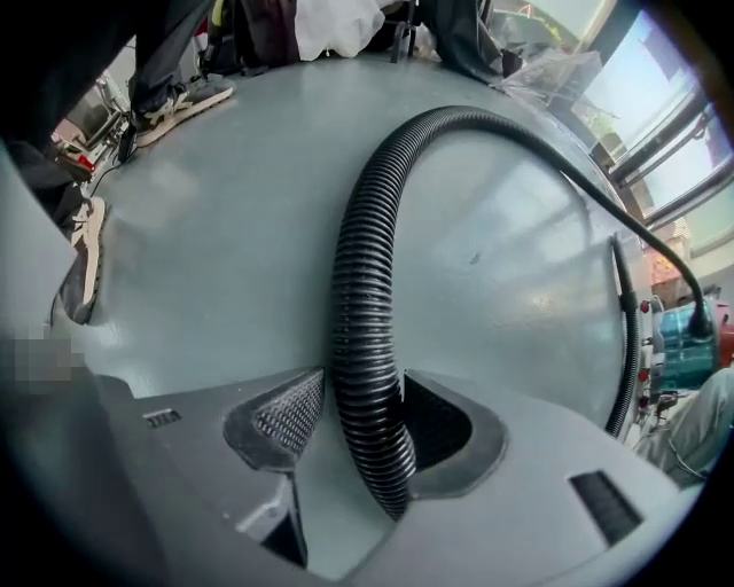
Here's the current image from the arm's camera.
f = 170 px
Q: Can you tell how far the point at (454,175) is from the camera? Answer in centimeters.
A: The point at (454,175) lies at roughly 15.7 centimeters from the camera.
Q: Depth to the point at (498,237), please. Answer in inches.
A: The point at (498,237) has a depth from the camera of 6.5 inches.
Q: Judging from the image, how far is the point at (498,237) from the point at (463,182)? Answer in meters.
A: Going straight from the point at (498,237) to the point at (463,182) covers 0.073 meters.
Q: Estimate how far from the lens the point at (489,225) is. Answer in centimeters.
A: Relative to the camera, the point at (489,225) sits at a depth of 16.6 centimeters.
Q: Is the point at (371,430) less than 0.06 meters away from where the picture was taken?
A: No
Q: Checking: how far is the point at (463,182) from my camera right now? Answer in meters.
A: From where the picture was taken, the point at (463,182) is about 0.156 meters away.
